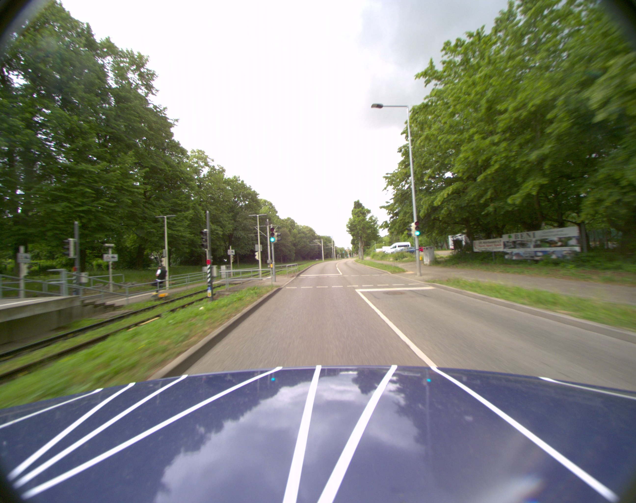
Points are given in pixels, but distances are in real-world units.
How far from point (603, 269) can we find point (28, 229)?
3002 centimetres

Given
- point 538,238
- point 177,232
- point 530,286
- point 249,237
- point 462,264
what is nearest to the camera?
point 530,286

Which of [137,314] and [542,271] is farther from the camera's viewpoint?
[542,271]

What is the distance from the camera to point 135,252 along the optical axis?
85.2ft

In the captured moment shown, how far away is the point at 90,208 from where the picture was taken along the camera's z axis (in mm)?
15629

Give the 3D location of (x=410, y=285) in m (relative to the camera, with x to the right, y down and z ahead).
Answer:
(4.60, 1.58, 11.29)

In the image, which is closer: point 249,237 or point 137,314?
point 137,314

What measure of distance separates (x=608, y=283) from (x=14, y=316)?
17.7 meters

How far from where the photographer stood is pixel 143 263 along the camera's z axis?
29.2 m

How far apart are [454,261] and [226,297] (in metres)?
17.4

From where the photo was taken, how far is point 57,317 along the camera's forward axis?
24.8 feet

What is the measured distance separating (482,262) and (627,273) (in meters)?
7.70

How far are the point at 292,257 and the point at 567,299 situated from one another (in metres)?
67.4

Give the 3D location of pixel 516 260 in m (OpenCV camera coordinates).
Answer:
(11.37, 0.39, 12.90)

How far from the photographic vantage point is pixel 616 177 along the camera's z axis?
638 centimetres

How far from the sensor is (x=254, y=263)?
5051cm

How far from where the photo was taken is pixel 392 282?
12532mm

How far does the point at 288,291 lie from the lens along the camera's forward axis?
34.0ft

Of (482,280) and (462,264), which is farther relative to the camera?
(462,264)

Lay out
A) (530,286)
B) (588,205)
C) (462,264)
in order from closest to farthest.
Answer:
(588,205)
(530,286)
(462,264)

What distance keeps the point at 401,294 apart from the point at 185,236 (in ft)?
76.2

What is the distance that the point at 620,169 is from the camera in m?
6.33

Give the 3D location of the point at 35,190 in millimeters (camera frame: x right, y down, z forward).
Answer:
(-19370, -4332, 15247)
